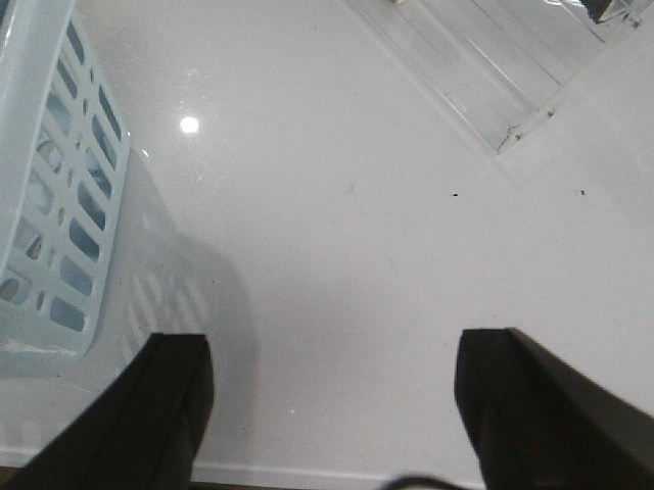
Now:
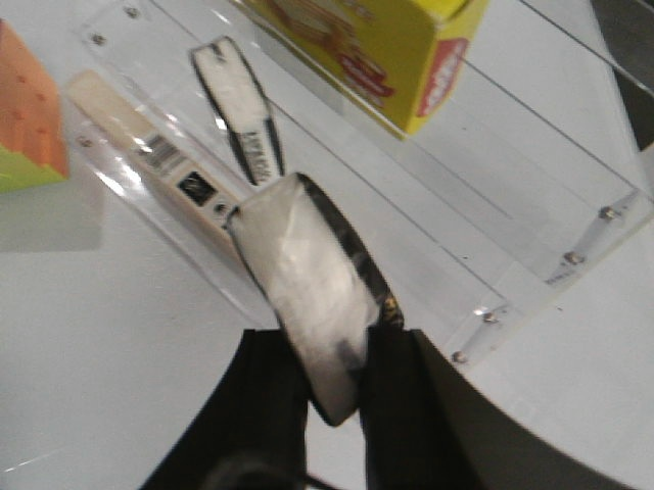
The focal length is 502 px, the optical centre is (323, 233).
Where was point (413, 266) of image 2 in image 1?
[555, 28]
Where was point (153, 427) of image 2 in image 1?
[292, 114]
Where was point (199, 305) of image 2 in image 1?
[344, 25]
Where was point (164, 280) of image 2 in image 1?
out of view
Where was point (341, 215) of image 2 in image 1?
out of view
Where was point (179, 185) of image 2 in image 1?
out of view
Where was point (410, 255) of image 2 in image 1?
[553, 18]
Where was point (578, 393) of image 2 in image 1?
out of view
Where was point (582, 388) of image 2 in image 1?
out of view
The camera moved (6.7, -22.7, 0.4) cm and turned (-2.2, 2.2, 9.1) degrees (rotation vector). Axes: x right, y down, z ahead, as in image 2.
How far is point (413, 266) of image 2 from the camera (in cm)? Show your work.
Same point in image 1: (555, 28)
Lens distortion: small
Without the rotation = (555, 28) rotated by (2.2, -2.2, -9.1) degrees = (499, -24)
Disparity in y = -24 - 266 = -290 px
Pixels from centre = -24 - 233 = -257 px
Depth = (focal length * move down - pixels from centre * move ahead) / disparity = (502 * (-22.7) - (-257) * 0.4) / (-290) = (-11395.4 - (-102.8)) / (-290) = -11292.6 / (-290) = 38.9 cm
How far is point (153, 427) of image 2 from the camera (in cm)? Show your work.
Same point in image 1: (292, 114)
Lens distortion: small
Without the rotation = (292, 114) rotated by (2.2, -2.2, -9.1) degrees = (252, 101)
Disparity in y = 101 - 427 = -326 px
Pixels from centre = 101 - 233 = -132 px
Depth = (focal length * move down - pixels from centre * move ahead) / disparity = (502 * (-22.7) - (-132) * 0.4) / (-326) = (-11395.4 - (-52.8)) / (-326) = -11342.6 / (-326) = 34.8 cm
